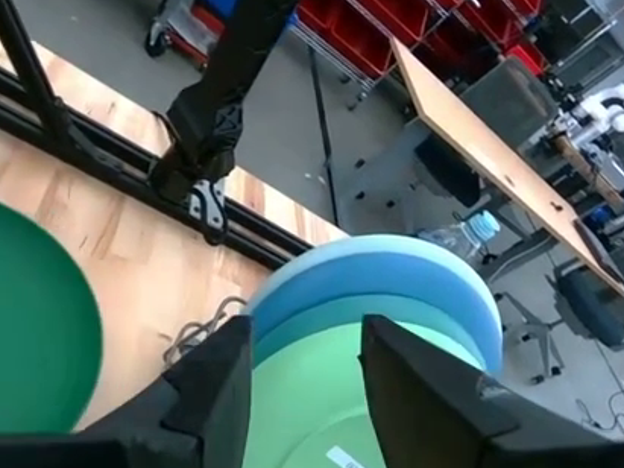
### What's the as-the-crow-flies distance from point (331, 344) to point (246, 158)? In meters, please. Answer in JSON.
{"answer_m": 2.13}

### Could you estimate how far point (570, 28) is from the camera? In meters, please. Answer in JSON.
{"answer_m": 3.84}

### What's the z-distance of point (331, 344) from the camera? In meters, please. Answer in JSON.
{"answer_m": 0.40}

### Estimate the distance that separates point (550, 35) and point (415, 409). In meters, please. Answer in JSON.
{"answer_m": 4.39}

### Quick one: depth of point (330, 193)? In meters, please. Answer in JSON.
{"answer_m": 2.86}

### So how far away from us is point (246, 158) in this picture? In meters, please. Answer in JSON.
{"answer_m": 2.45}

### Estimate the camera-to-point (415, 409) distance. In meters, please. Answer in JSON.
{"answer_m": 0.08}

